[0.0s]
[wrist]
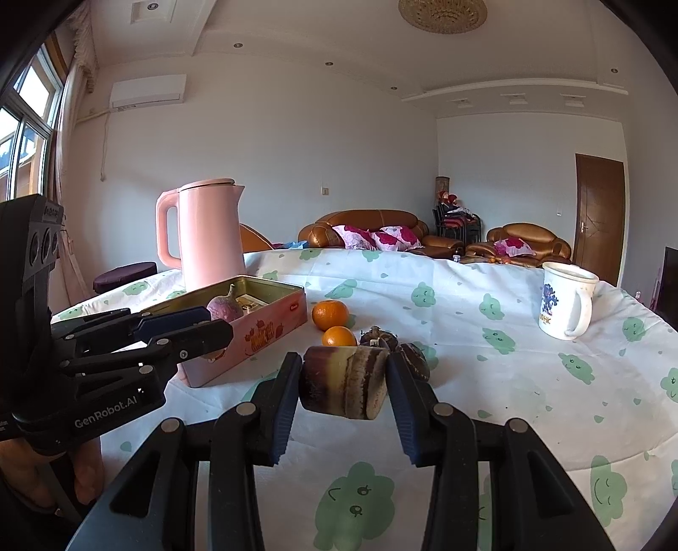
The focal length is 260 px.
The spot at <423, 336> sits 31.1 cm from the camera.
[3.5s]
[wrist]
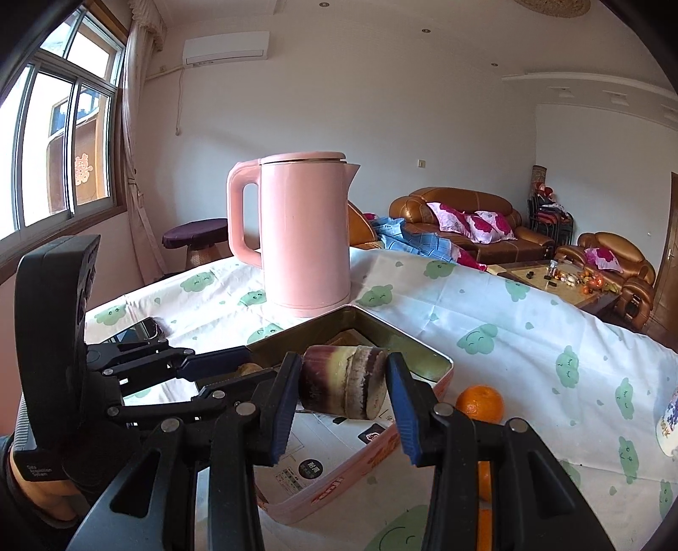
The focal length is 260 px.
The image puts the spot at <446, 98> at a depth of 231.7 cm.
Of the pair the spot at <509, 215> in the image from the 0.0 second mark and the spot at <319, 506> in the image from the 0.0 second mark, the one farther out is the spot at <509, 215> in the image from the 0.0 second mark.
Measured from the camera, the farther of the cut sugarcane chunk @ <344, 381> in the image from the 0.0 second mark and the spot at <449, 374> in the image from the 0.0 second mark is the spot at <449, 374> in the image from the 0.0 second mark.
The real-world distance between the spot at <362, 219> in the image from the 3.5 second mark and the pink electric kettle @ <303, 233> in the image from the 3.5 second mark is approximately 102.2 cm.
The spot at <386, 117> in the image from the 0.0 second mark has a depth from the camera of 328.1 cm.
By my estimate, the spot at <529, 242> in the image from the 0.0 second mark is 287.2 cm from the camera.
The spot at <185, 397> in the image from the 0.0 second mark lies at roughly 19.9 cm from the camera.
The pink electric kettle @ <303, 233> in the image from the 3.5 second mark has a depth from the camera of 33.0 cm.
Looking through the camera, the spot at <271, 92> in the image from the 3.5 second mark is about 181.0 cm away.
